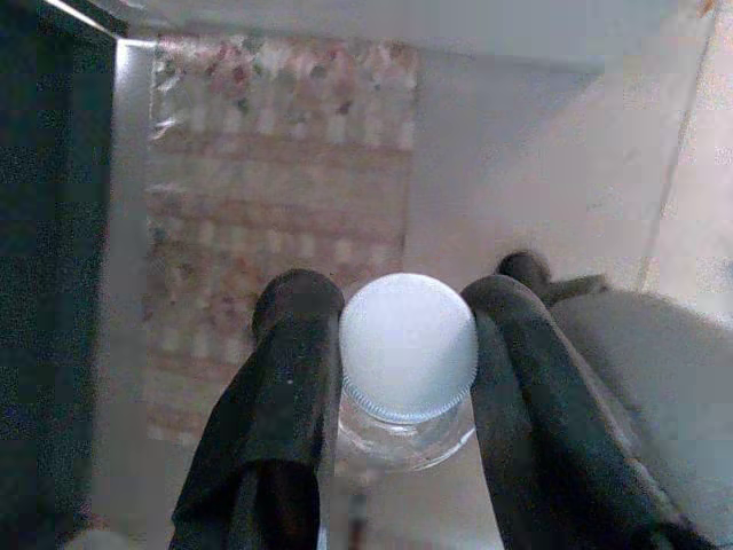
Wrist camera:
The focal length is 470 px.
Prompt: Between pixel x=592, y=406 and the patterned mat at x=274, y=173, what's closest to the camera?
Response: pixel x=592, y=406

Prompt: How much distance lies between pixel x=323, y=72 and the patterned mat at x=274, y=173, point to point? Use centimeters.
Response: 15.3 centimetres

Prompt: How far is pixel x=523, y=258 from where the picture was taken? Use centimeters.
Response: 62.1 centimetres

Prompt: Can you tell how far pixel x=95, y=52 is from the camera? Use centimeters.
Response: 65.3 centimetres

